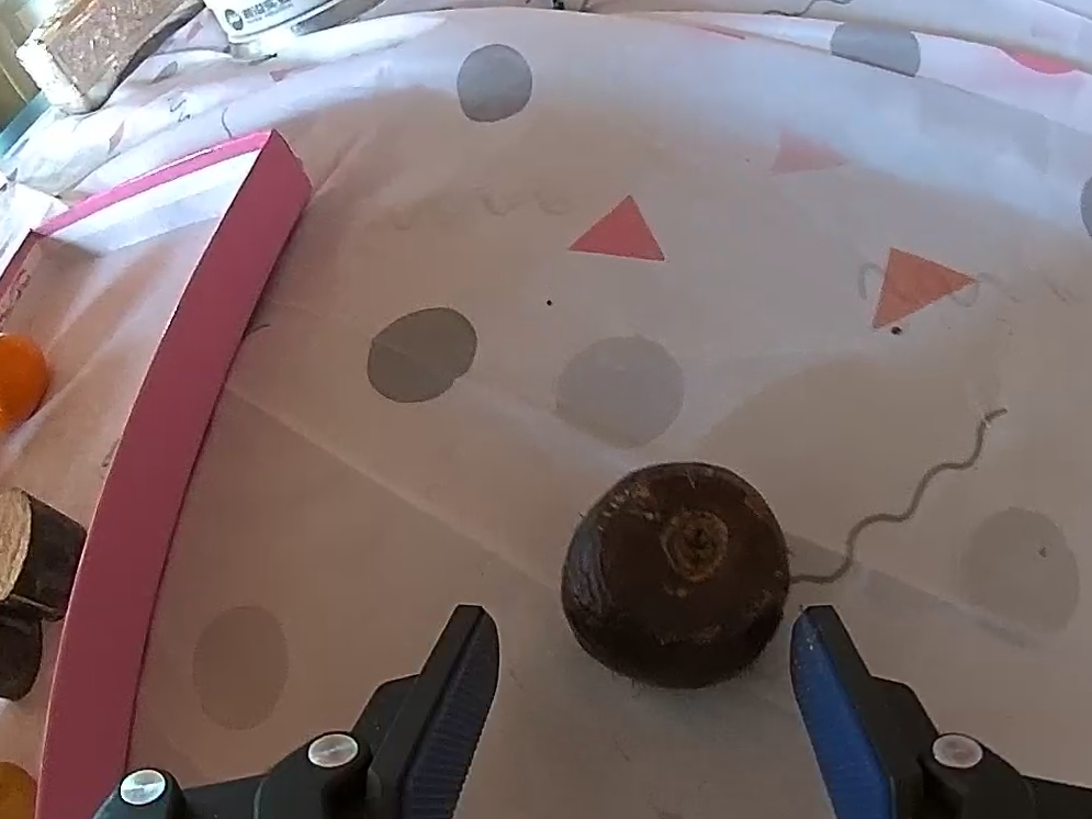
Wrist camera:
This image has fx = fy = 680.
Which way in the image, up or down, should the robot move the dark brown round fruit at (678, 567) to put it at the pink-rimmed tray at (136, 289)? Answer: up
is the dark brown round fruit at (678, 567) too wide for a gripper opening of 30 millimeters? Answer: Yes.
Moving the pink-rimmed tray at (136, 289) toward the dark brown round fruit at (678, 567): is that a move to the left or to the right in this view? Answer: right
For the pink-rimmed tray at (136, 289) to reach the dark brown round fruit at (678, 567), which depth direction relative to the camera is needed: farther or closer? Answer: closer
